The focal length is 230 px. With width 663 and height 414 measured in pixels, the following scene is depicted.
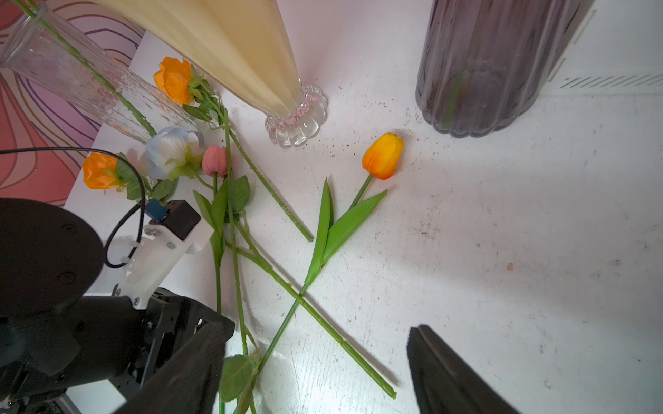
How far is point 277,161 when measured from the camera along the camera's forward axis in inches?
12.63

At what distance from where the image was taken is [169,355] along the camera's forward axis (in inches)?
7.68

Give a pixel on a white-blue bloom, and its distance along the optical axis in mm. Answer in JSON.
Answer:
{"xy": [171, 150], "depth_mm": 330}

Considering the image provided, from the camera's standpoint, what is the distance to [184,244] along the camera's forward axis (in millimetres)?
222

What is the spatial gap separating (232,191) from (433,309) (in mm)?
266

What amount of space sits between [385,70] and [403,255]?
21.7 cm

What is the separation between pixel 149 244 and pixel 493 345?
0.303 metres

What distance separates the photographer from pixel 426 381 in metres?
0.072

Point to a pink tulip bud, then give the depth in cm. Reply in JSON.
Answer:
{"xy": [214, 161], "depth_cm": 32.7}

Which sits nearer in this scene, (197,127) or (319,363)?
(319,363)

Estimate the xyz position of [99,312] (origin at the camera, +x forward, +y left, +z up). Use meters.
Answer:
(0.174, 0.166, -0.075)

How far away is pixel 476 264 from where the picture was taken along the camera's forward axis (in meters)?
0.204

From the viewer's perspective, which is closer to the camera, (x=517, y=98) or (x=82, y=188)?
(x=517, y=98)

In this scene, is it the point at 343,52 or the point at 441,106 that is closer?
the point at 441,106

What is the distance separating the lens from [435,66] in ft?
0.630

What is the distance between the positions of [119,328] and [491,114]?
0.343 m

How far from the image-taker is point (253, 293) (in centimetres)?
28.0

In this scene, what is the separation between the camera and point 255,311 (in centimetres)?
27.3

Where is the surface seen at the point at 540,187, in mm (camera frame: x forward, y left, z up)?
(202, -192, 15)
